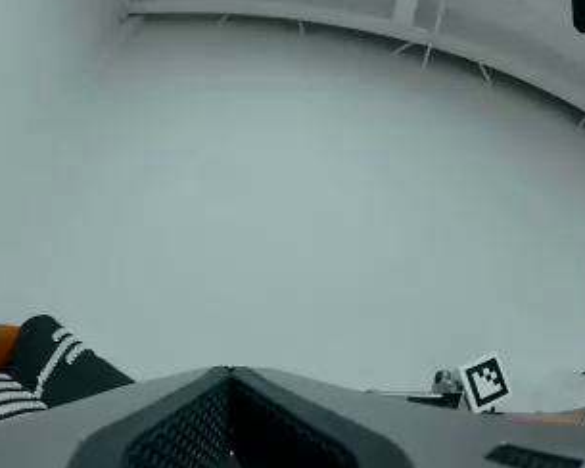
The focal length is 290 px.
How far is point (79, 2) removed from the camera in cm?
124.4

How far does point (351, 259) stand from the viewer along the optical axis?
1.152m

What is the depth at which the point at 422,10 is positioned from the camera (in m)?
1.275

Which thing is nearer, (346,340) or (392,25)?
(346,340)

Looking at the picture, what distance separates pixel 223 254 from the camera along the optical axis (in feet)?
3.763

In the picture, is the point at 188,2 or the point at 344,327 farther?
the point at 188,2

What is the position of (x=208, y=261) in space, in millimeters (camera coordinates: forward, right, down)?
(1136, -340, 115)

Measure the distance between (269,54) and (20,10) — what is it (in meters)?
1.502

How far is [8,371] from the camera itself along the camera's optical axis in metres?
0.806

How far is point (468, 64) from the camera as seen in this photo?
1.491 metres

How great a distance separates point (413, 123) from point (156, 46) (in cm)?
165.5

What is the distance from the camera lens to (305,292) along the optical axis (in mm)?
1108

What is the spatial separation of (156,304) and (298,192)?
75.8 centimetres

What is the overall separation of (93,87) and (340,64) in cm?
156.3

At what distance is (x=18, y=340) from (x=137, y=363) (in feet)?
1.899

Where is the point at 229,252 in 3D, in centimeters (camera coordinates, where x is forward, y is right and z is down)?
(115.2, -25.5, 7.5)

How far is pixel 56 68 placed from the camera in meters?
1.298

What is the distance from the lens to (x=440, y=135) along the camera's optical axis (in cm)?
134.0

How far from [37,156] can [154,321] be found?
1.322m

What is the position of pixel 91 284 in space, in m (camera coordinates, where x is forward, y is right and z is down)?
(1.084, -0.887, 0.237)
